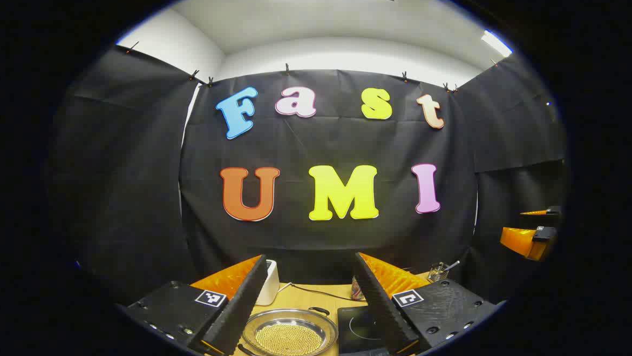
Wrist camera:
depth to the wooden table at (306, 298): 52 cm
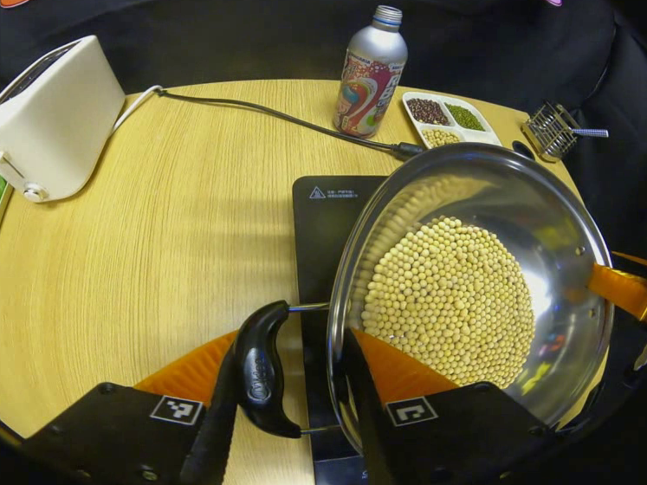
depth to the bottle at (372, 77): 23 cm
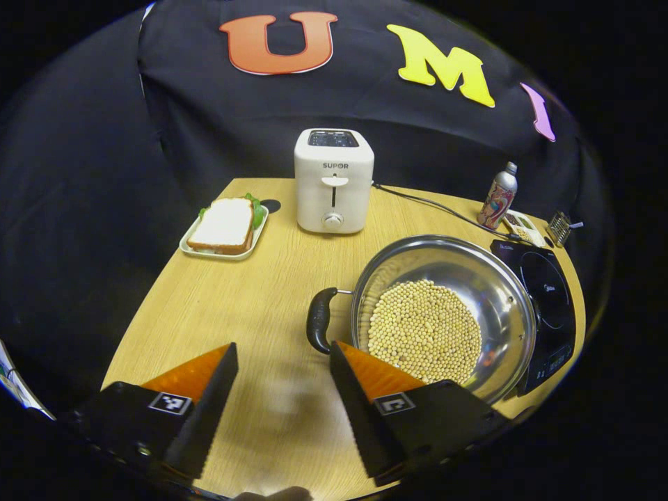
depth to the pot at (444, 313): 26 cm
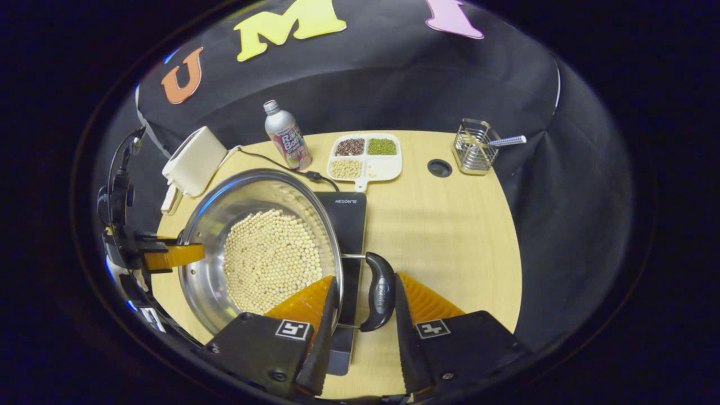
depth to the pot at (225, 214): 21 cm
